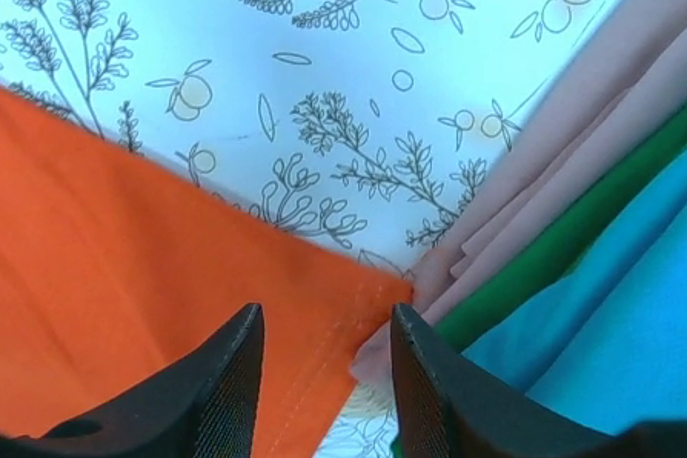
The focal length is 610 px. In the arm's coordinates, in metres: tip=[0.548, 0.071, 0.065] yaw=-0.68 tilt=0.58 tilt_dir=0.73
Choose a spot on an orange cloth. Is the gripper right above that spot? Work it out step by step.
Orange cloth: pixel (28, 265)
Spot straight below the gripper: (312, 252)
Error right in the picture ≈ -0.089 m
Error up in the picture ≈ -0.001 m
Picture right, in the arm's axes = (cos(yaw), sin(yaw)) = (cos(-0.68), sin(-0.68)) = (0.778, -0.629)
Picture up, in the arm's axes = (-sin(yaw), cos(yaw)) = (0.629, 0.778)
Move = error right × picture right + error up × picture up = -0.089 × (0.778, -0.629) + (-0.001) × (0.629, 0.778) = (-0.070, 0.055) m
New position = tip + move = (0.548, 0.071) + (-0.070, 0.055) = (0.478, 0.126) m
Length of the move = √((-0.070)² + 0.055²) = 0.089 m
Lined up (within 0.02 m)? 0.089 ≥ 0.02, so no
